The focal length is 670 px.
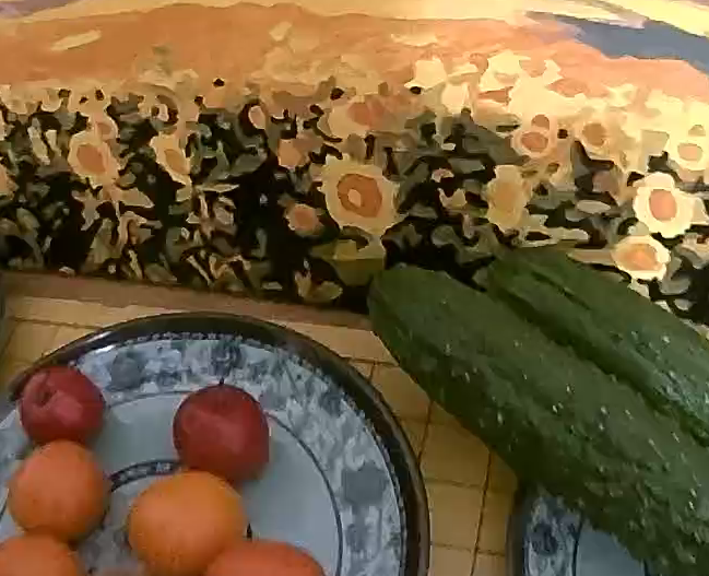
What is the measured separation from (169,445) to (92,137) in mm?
126

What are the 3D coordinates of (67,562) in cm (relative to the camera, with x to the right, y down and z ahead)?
(-8.4, 7.6, 17.0)

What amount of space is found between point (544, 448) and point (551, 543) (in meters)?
0.040

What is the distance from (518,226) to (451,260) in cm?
2.9

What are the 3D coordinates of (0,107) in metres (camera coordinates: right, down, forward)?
(-0.147, -0.083, 0.251)

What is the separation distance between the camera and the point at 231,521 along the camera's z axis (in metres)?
0.178

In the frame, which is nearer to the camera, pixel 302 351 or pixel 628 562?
pixel 628 562

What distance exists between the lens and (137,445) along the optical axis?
22.5 cm

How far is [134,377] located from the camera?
0.242 m

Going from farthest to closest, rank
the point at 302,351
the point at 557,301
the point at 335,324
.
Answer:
the point at 335,324 → the point at 302,351 → the point at 557,301

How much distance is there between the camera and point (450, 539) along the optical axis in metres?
0.199

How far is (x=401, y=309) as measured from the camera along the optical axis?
20.0cm

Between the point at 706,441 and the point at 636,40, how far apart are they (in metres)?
0.115

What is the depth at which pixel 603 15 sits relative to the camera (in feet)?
0.567

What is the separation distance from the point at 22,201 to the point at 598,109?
0.242 meters

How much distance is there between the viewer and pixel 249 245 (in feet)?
0.871

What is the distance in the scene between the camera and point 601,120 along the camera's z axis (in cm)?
19.4

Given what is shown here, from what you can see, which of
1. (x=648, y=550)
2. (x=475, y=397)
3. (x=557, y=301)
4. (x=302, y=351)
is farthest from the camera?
(x=302, y=351)

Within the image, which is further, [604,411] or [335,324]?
[335,324]

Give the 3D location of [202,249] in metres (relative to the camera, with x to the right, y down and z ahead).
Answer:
(-0.062, -0.017, 0.274)

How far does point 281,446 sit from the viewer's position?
8.68 inches

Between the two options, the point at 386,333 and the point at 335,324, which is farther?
the point at 335,324

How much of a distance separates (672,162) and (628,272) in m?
0.046
